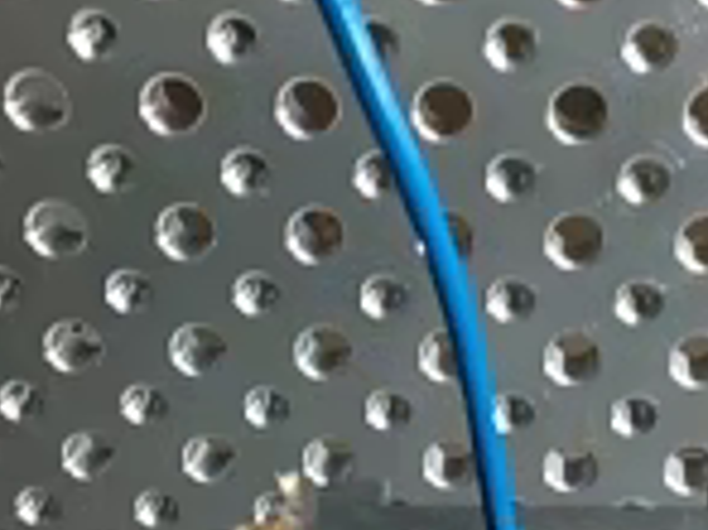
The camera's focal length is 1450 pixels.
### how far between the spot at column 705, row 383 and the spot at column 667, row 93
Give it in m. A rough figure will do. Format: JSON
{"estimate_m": 0.05}

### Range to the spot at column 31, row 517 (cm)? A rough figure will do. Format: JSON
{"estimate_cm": 25}

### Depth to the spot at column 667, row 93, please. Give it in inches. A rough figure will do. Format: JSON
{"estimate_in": 8}

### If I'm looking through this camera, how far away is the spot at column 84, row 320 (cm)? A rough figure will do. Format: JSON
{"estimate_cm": 24}

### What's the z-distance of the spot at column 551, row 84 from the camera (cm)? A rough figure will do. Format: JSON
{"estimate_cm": 21}

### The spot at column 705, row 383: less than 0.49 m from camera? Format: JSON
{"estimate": true}

